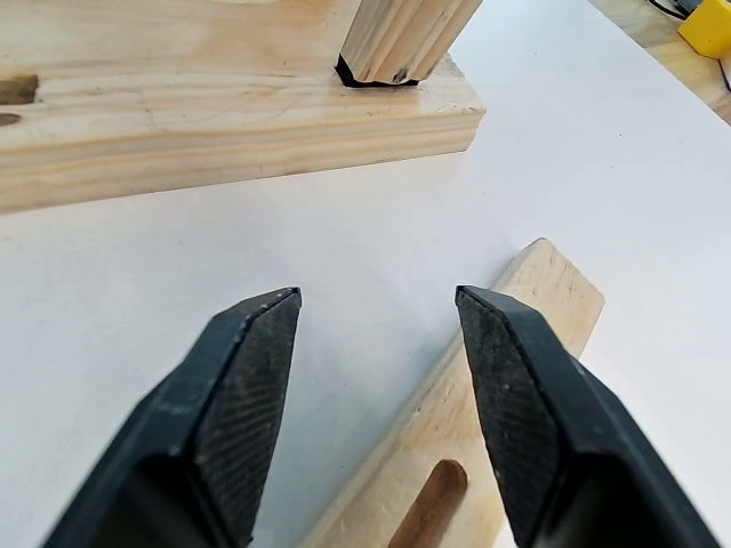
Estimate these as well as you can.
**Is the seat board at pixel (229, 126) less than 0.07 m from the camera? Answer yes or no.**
No.

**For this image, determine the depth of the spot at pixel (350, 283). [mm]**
138

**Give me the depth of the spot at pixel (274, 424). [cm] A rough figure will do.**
8

